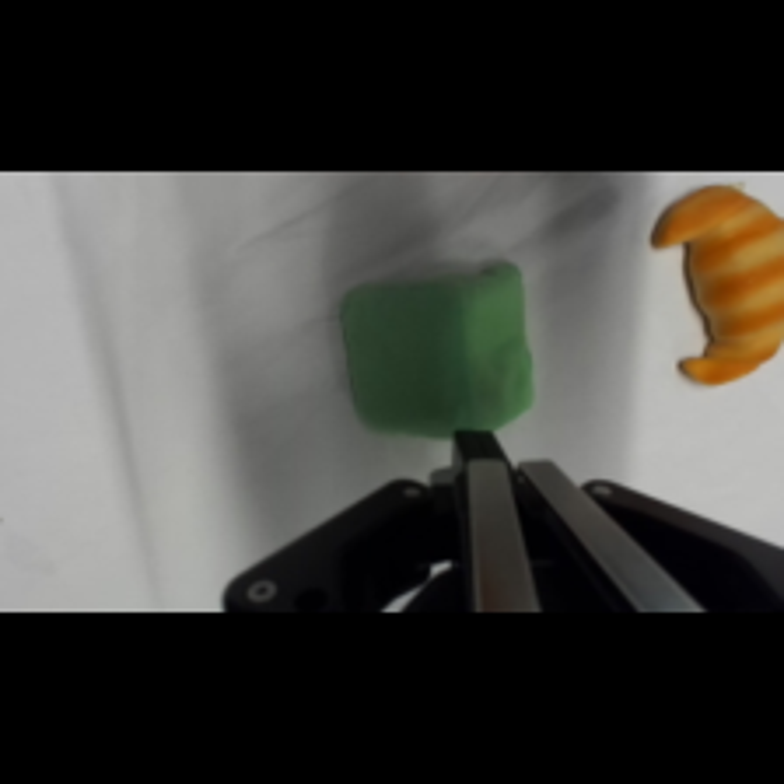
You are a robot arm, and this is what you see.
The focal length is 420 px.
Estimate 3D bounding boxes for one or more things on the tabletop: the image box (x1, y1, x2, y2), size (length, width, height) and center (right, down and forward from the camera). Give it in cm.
green cube: [343, 262, 532, 438], [9.8, 7.7, 4.1], [2.7, -2.0, 22.0] cm

